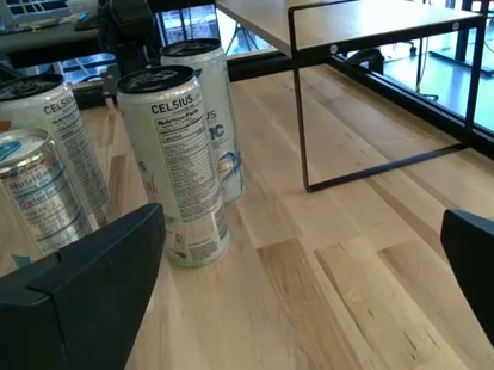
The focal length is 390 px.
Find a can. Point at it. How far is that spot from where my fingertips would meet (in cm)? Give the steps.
Where the fingertips would meet: at (313, 222), depth ≈ 10.9 cm
Can: at (161, 103), depth ≈ 24.8 cm
Forward = object depth - fingertip depth = 24.8 - 10.9 = 13.9 cm
Right of the fingertips ≈ -8.4 cm
Down from the fingertips ≈ -5.3 cm
Distance = √(forward² + right² + down²) = √(13.9² + (-8.4)² + (-5.3)²) = 17.1 cm
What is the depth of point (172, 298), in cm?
29.6
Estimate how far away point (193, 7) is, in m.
1.125
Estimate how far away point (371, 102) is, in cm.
58.7
